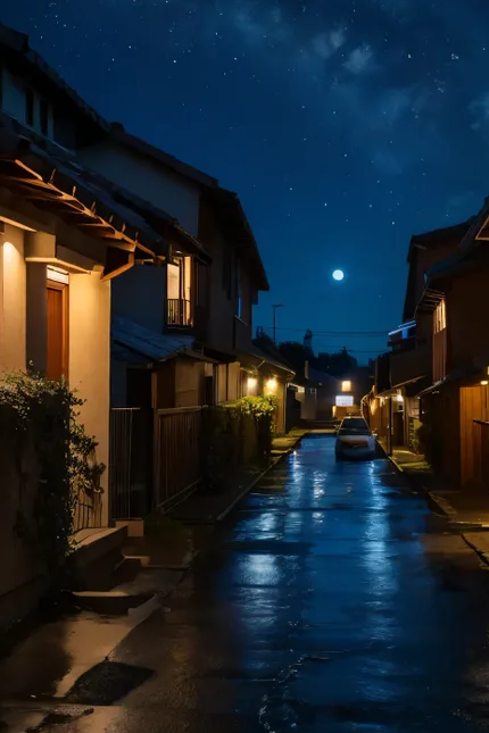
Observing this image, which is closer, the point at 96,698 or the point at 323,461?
the point at 96,698

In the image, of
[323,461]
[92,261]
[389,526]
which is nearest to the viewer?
[92,261]

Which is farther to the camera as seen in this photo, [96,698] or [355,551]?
[355,551]

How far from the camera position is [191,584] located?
12.4 metres

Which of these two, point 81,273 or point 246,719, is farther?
point 81,273

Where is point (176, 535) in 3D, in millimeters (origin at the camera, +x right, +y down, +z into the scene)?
(-1150, 2880, 16542)

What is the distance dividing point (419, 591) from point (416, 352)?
36841mm

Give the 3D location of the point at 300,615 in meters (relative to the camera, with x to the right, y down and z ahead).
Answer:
(0.60, 2.67, 10.44)

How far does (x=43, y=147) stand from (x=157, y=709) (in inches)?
328

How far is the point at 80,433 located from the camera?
11.0m

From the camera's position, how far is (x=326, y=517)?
67.0 ft

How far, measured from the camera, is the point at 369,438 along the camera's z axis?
42622mm

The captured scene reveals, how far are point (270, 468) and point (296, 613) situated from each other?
2411 centimetres

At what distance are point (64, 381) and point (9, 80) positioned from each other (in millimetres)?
8670

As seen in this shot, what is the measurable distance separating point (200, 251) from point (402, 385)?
2077cm

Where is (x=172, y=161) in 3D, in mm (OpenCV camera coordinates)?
(-2253, -6386, 30309)

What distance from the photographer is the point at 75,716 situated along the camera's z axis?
6.57 metres

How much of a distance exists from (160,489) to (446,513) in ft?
20.4

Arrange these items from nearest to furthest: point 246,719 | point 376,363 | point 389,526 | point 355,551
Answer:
point 246,719 → point 355,551 → point 389,526 → point 376,363

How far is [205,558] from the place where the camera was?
48.1 feet

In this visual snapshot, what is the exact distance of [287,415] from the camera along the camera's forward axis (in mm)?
71838

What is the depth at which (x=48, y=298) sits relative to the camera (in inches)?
483

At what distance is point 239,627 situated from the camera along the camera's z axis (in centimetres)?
979
